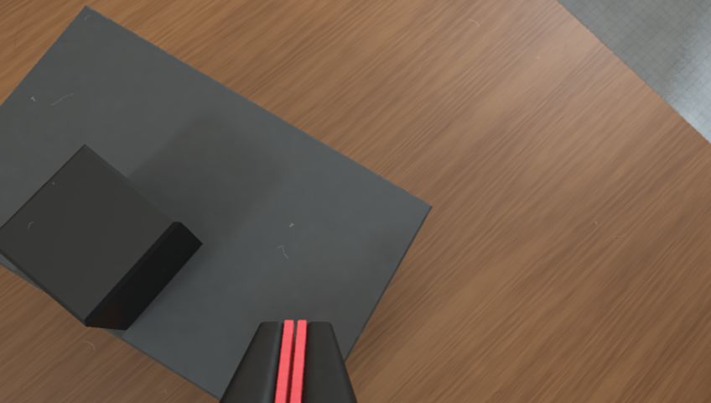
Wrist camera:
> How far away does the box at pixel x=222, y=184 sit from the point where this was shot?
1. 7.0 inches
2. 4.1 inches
1
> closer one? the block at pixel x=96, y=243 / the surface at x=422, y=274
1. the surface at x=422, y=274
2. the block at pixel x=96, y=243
2
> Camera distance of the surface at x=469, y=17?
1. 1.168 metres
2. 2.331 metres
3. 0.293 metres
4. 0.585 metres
3
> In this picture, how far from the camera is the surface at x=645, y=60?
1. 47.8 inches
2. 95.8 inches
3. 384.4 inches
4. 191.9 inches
1
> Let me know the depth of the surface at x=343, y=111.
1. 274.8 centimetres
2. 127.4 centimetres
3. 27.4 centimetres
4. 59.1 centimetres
3
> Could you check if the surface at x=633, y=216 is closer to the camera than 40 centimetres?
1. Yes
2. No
1
